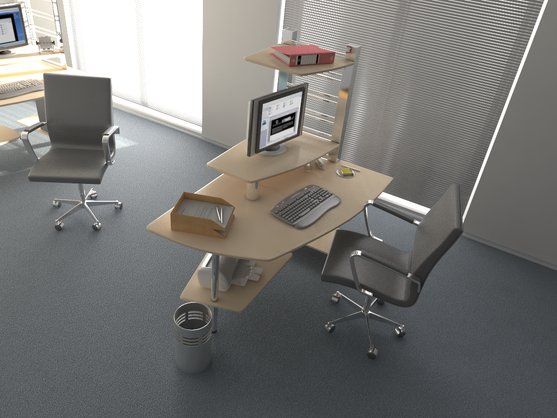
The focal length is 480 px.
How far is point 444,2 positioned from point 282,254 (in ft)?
7.60

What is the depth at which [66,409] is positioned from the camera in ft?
8.29

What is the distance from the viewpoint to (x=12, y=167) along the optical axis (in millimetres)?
4399

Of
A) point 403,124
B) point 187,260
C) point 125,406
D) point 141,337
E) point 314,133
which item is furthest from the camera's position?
point 314,133

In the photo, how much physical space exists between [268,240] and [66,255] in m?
1.71

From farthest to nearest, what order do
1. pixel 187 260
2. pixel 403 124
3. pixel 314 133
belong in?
1. pixel 314 133
2. pixel 403 124
3. pixel 187 260

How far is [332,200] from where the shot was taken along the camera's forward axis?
10.0 feet

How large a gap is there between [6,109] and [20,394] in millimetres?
3871

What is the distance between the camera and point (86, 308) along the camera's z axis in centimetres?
311

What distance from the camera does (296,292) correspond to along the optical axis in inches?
134

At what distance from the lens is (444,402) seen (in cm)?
278

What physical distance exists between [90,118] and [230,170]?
1414mm

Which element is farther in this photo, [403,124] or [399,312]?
[403,124]

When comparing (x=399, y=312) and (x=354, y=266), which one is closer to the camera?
(x=354, y=266)

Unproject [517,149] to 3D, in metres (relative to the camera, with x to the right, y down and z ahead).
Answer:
(1.82, -0.45, 3.66)

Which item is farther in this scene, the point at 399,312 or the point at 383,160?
the point at 383,160

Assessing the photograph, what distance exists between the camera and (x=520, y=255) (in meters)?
4.00

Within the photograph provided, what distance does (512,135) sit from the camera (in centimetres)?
364

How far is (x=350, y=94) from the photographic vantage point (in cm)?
324

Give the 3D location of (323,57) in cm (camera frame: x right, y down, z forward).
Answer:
(28, -93, 296)

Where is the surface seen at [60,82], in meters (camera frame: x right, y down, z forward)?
(-1.62, -0.94, 3.59)

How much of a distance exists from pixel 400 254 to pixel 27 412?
228 cm

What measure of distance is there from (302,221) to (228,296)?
64cm
